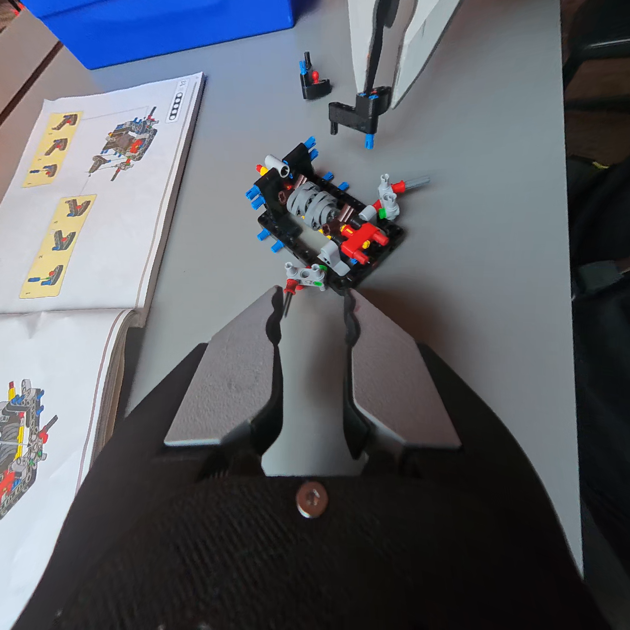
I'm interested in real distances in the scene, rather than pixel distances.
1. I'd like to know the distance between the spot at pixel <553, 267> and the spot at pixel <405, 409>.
5.7in
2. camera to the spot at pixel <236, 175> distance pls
8.7in
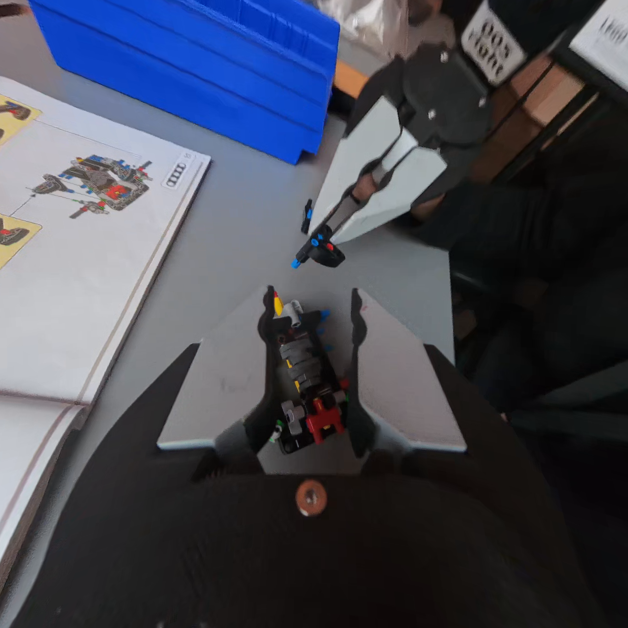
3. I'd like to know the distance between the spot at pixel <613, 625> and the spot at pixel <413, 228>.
14.1in
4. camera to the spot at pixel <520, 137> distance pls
126.7in
